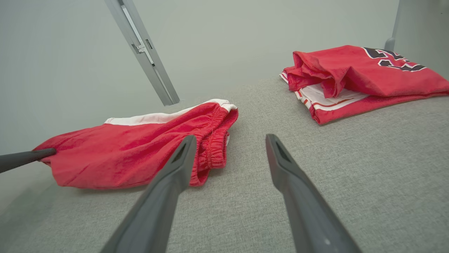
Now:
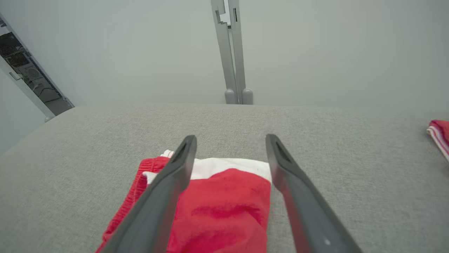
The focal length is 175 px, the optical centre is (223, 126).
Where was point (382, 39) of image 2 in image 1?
[260, 36]
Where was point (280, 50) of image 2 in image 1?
[194, 63]
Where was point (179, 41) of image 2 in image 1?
[109, 76]
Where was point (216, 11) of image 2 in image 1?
[133, 44]
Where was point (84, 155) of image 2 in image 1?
[35, 178]
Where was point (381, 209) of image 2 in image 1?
[248, 119]
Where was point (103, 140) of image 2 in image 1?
hidden
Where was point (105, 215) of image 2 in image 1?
[61, 200]
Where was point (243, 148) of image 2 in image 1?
hidden
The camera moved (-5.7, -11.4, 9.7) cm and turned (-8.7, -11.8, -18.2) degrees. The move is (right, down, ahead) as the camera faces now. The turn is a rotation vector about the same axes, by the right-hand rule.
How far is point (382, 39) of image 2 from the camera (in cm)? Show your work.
In image 1: (260, 36)
Lens distortion: too large to triangulate
Depth by eye: about 45.4 cm
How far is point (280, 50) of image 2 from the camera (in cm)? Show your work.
In image 1: (194, 63)
Lens distortion: small
Corrected for the turn = (194, 63) rotated by (8.7, 11.8, 18.2) degrees = (256, 31)
Shift in x = 256 - 280 = -24 px
Pixels from centre = 256 - 223 = 33 px
Depth = (focal length * move right - pixels from centre * move ahead) / shift = (175 * (-5.7) - 33 * 9.7) / (-24) = (-997.5 - 320.1) / (-24) = -1317.6 / (-24) = 54.9 cm
